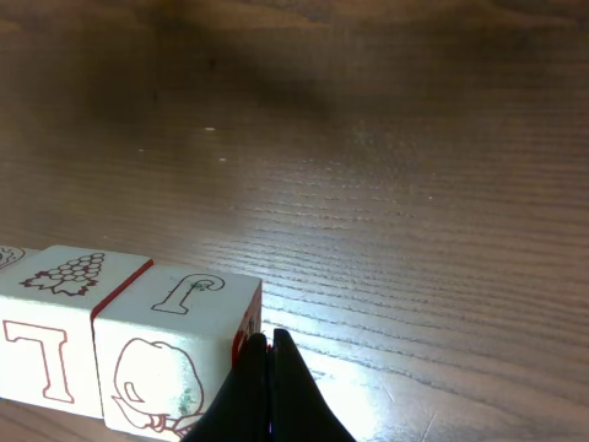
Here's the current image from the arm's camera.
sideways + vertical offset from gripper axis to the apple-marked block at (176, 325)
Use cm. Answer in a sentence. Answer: Lining up the fingers on the apple-marked block at (176, 325) means moving them 1.6 centimeters to the left and 1.8 centimeters up.
